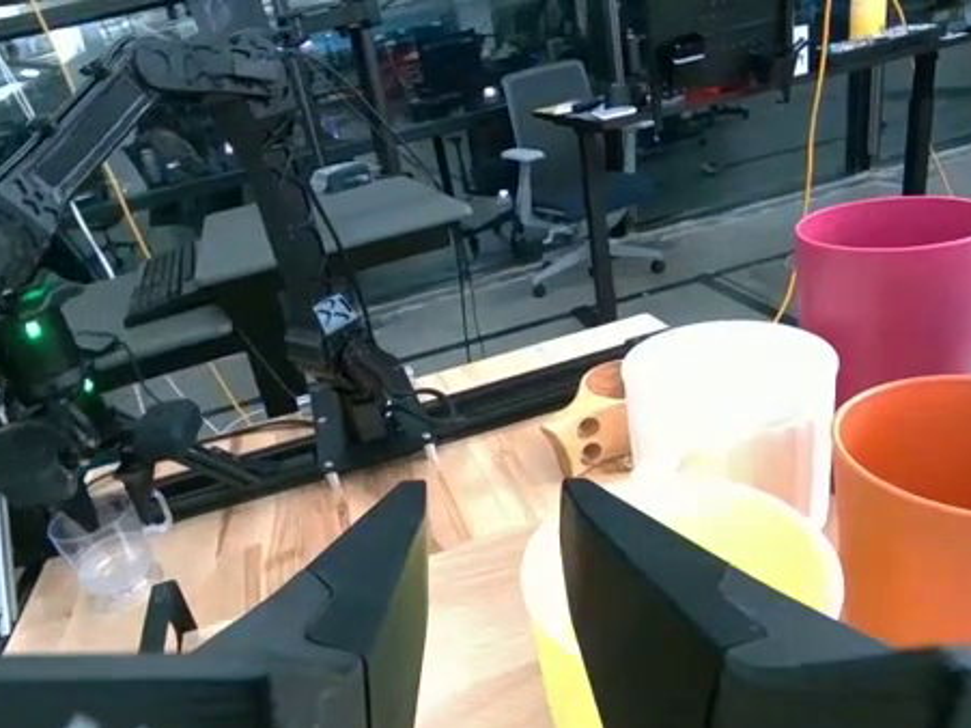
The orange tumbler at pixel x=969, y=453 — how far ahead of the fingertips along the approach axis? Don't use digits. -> four inches
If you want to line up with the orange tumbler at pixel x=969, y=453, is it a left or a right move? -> right
